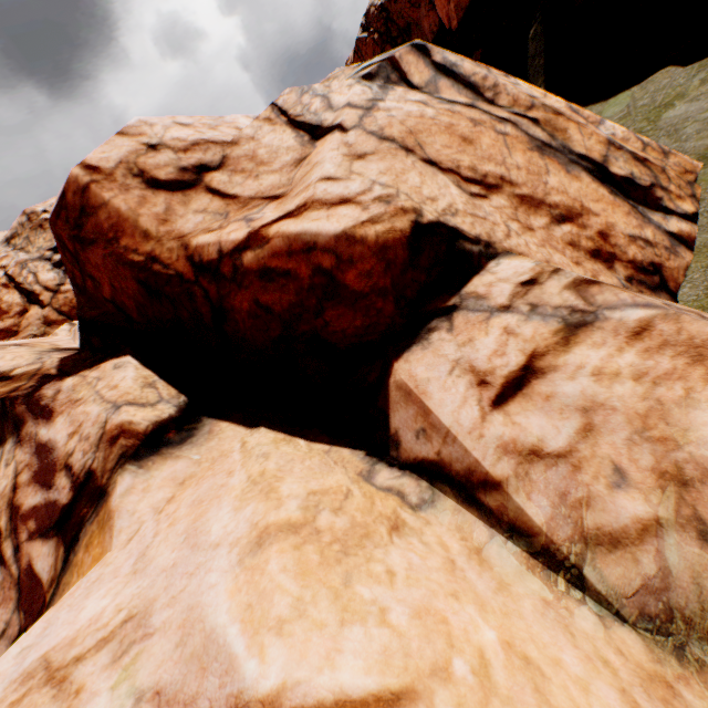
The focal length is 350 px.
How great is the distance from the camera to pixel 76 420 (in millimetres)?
4742

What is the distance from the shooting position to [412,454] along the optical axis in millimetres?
4371

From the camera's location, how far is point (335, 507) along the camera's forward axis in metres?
3.55

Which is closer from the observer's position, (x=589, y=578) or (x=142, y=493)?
(x=589, y=578)

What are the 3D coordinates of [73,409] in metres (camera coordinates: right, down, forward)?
(-3.83, 0.76, 4.84)

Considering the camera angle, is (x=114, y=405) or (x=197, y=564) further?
(x=114, y=405)

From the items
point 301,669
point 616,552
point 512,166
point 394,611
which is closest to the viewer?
point 301,669

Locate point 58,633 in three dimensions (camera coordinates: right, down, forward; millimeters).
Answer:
(-2322, 2191, 2777)

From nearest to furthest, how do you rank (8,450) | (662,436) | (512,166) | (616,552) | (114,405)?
(616,552)
(662,436)
(114,405)
(8,450)
(512,166)

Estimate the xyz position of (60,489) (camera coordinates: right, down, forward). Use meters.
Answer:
(-3.68, 1.70, 4.43)

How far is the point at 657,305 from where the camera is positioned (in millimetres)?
3605

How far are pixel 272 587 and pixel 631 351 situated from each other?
3.86m

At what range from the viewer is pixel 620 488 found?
2.95m

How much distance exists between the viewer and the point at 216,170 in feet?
20.6

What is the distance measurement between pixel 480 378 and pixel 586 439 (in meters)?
1.16

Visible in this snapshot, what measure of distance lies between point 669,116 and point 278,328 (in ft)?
45.2

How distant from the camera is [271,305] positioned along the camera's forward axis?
514 centimetres

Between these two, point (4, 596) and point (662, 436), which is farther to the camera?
point (4, 596)

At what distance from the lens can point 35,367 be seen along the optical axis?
5.93 m

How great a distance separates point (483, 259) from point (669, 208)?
5828 mm

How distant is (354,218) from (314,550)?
397cm

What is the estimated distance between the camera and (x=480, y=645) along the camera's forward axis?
236 centimetres

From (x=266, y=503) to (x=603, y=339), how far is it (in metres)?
3.82
